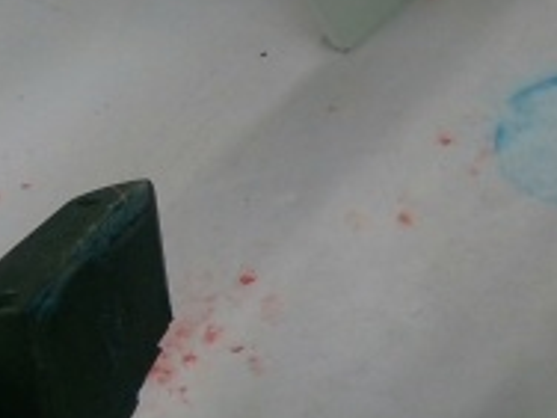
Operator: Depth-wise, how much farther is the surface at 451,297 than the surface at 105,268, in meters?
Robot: 0.060 m.
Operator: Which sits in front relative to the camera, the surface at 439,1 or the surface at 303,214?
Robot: The surface at 303,214.
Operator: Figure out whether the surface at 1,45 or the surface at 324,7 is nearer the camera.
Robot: The surface at 324,7.
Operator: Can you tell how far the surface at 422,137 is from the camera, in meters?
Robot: 0.185 m.
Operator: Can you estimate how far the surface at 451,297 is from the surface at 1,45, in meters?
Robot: 0.237 m.
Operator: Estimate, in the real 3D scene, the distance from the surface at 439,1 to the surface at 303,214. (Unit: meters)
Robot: 0.097 m.
